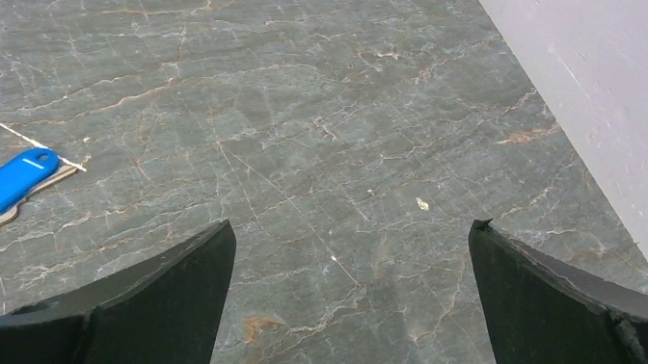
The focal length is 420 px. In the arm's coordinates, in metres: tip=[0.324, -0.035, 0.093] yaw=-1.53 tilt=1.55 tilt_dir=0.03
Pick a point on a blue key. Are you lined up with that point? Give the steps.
Blue key: pixel (1, 191)
Where the gripper would land if lowered straight down: (319, 313)
Error right in the picture ~ -0.169 m
Error up in the picture ~ 0.050 m
Picture right, in the arm's axes = (cos(yaw), sin(yaw)) = (cos(-1.53), sin(-1.53)) = (0.041, -0.999)
Picture up, in the arm's axes = (-sin(yaw), cos(yaw)) = (0.999, 0.041)
Move = error right * picture right + error up * picture up = -0.169 * (0.041, -0.999) + 0.050 * (0.999, 0.041) = (0.043, 0.171) m
New position = tip + move = (0.324, -0.035) + (0.043, 0.171) = (0.367, 0.136) m
Length of the move = sqrt(0.043**2 + 0.171**2) = 0.176 m
Lined up (within 0.02 m)? 0.176 >= 0.02, so no
